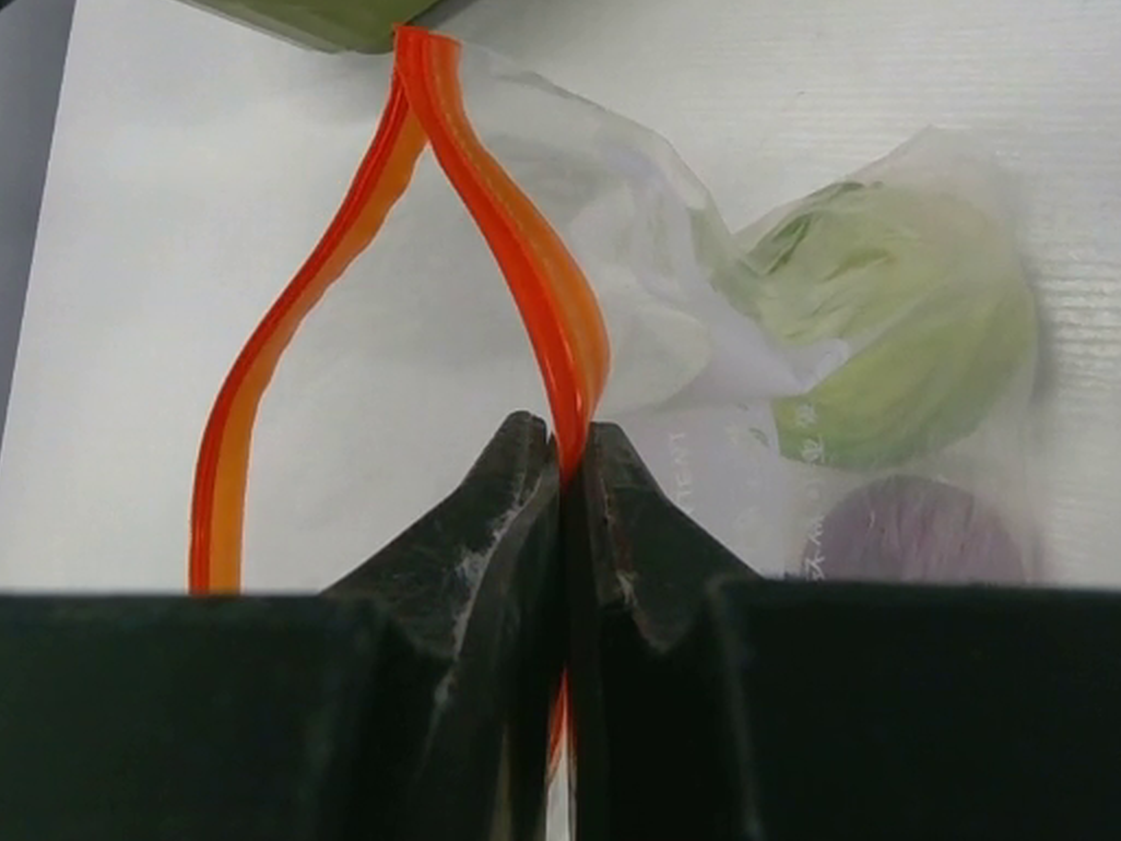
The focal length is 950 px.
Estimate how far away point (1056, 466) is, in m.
0.333
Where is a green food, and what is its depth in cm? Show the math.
Position in the image: (883, 269)
Edge pixels: (839, 186), (935, 451)
Size in the image = sqrt((935 - 839)^2 + (451 - 186)^2) = 282 px
Actual size ≈ 10.6 cm
Depth = focal length * actual size / size in the image = 950 * 10.6 / 282 = 35.7 cm
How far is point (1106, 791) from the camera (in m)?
0.030
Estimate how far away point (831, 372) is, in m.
0.318
